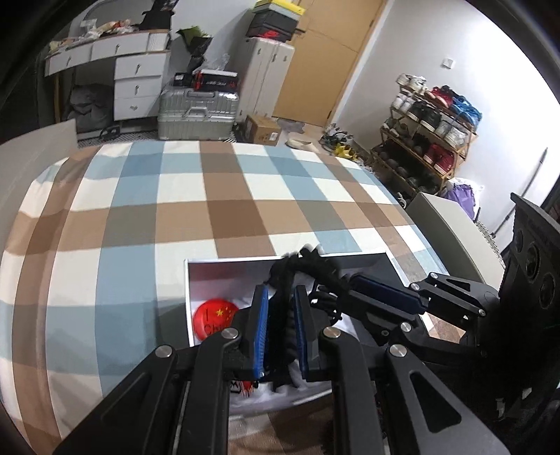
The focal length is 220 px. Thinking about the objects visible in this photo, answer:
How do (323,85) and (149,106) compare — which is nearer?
(149,106)

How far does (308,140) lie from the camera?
169.2cm

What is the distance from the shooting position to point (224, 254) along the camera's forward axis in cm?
21.2

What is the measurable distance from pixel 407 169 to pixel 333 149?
610 millimetres

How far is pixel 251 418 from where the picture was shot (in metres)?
0.119

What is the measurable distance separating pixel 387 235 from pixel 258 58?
4.445 ft

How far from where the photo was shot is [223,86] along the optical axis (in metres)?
0.962

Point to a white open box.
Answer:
(191, 280)

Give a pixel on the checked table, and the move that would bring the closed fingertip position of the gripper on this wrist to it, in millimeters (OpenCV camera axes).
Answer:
[217, 203], offset (-77, -79, 125)

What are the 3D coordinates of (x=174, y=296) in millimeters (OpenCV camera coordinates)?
(-91, 49, 165)

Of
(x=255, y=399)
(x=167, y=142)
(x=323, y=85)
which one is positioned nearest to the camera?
(x=255, y=399)

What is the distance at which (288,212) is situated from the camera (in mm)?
287

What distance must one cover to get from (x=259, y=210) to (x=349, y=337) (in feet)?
0.715

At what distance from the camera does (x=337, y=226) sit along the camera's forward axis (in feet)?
0.989

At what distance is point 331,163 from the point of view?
448 millimetres

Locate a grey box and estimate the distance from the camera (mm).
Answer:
(445, 224), 370 mm

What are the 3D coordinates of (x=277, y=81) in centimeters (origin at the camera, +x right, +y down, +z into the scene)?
(-2.1, -107.5, 118.4)

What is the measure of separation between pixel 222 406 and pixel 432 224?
0.508 meters

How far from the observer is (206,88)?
934 millimetres

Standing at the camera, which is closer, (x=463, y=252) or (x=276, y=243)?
(x=276, y=243)
